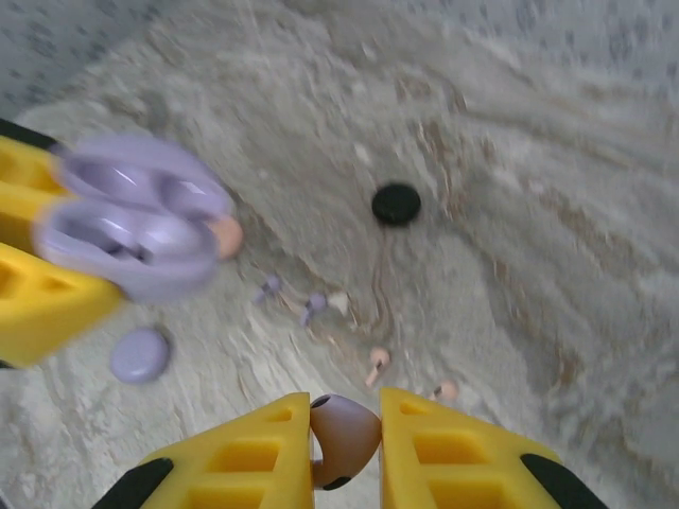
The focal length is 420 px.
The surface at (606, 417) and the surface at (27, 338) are 37.0 centimetres apart.
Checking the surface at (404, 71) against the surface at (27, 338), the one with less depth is the surface at (27, 338).
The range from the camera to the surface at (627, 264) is 37.4 centimetres.
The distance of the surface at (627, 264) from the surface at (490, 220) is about 12.6 centimetres.
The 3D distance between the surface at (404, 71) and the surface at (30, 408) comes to 54.1 centimetres.
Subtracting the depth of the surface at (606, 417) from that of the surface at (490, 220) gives 9.4 centimetres.
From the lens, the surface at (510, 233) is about 40.1 centimetres away.
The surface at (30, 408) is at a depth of 36.4 centimetres.
